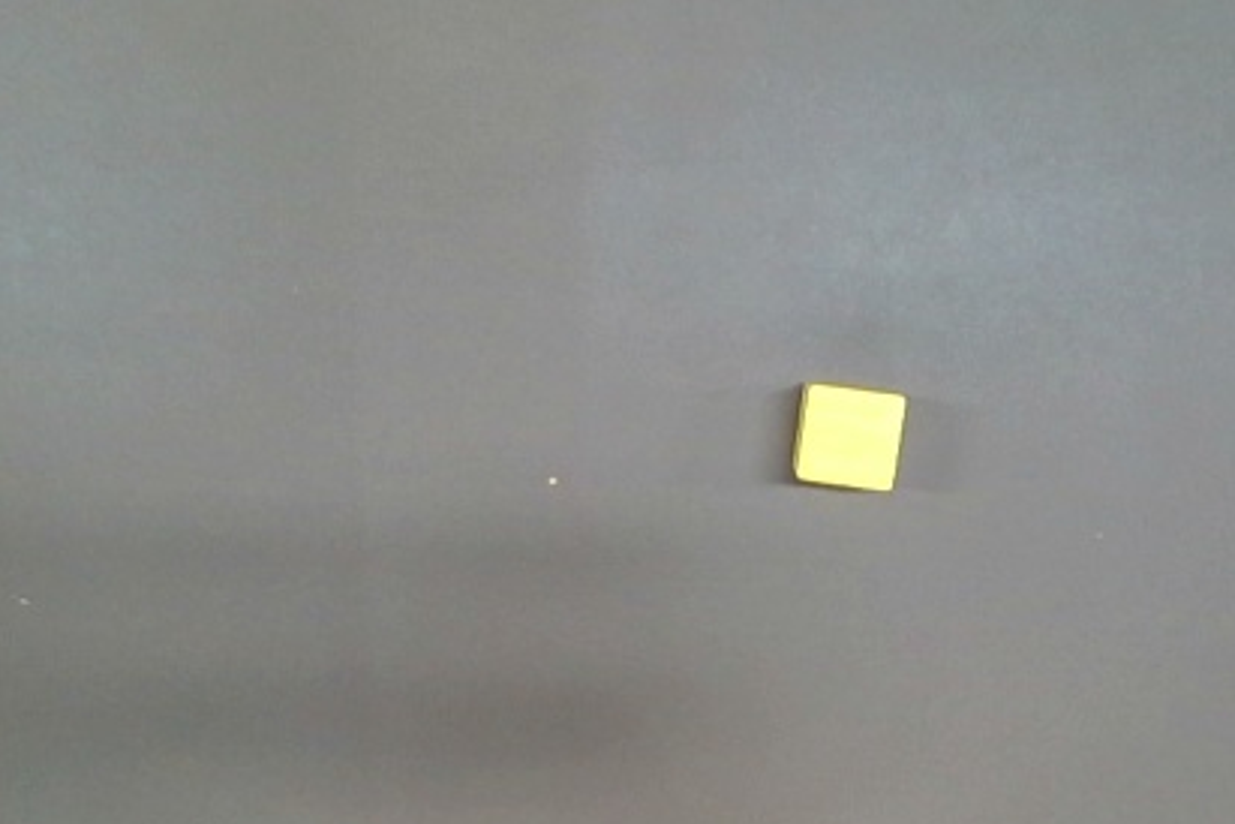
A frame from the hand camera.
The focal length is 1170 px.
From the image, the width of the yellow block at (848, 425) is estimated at 5.2 centimetres.
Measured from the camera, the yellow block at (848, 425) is 58.9 centimetres away.
